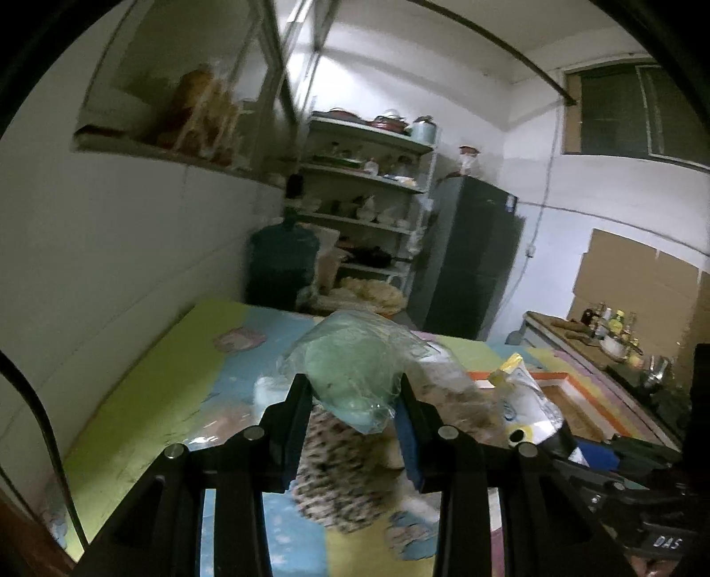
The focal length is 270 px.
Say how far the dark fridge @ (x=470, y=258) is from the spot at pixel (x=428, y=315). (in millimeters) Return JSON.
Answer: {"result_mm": 572}
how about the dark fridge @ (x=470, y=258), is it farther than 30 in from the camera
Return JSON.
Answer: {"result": true}
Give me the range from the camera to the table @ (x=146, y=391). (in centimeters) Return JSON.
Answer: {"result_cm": 23.7}
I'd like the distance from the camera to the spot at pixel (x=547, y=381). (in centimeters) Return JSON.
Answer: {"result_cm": 40.7}
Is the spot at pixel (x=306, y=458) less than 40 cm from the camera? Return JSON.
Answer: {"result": true}
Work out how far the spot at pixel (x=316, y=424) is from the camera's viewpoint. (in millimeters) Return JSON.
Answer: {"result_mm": 198}
